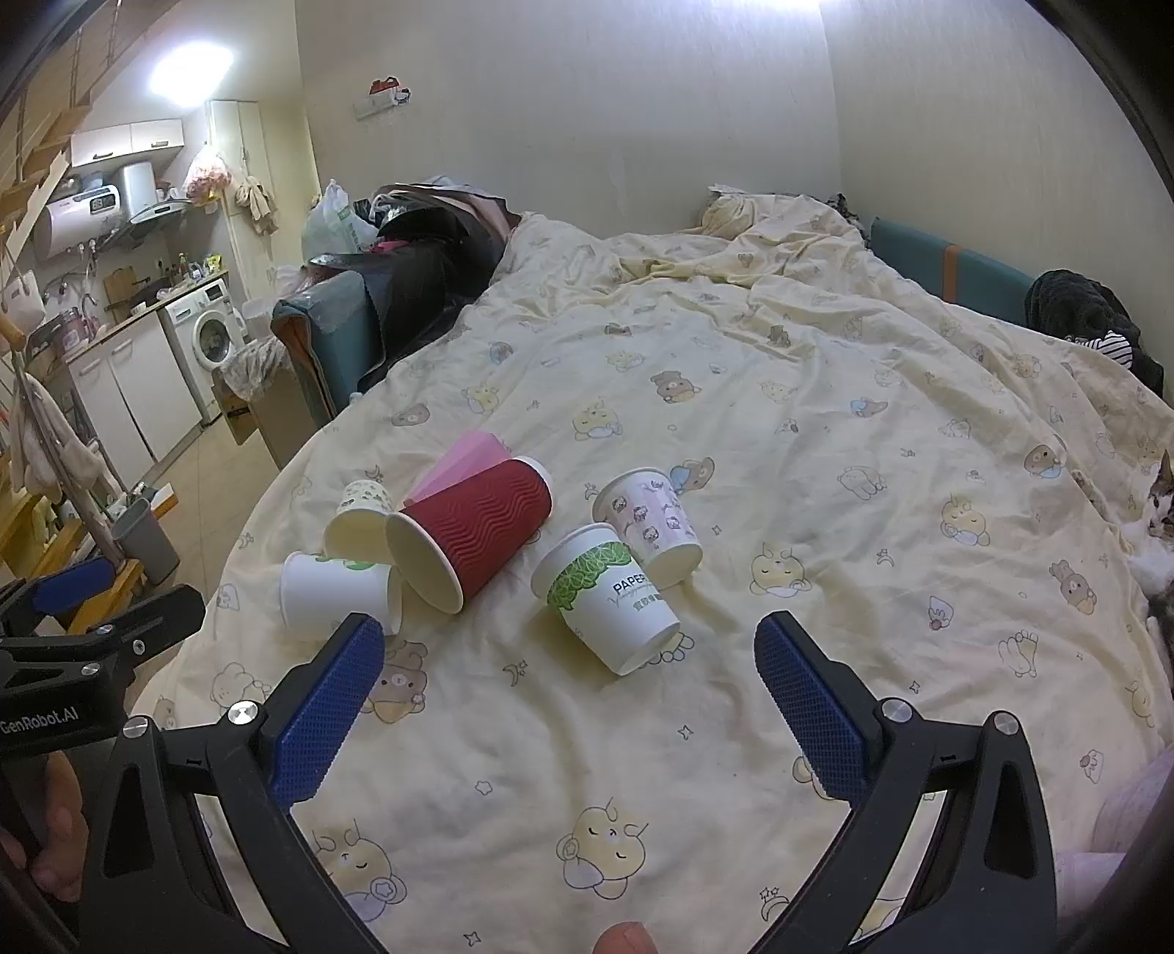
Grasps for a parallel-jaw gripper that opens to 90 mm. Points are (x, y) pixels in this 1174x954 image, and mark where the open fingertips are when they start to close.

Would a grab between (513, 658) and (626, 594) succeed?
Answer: No

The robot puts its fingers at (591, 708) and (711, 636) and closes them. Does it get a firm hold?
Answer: No

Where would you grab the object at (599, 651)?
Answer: [[557, 631], [657, 576]]

